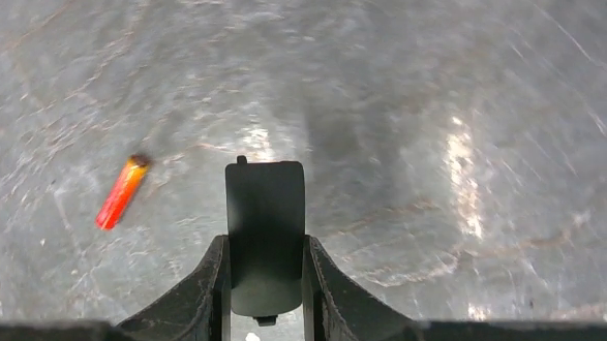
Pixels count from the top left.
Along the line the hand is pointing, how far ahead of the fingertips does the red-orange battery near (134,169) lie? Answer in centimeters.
~5.5 cm
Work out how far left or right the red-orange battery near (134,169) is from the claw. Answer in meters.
left: 0.065 m
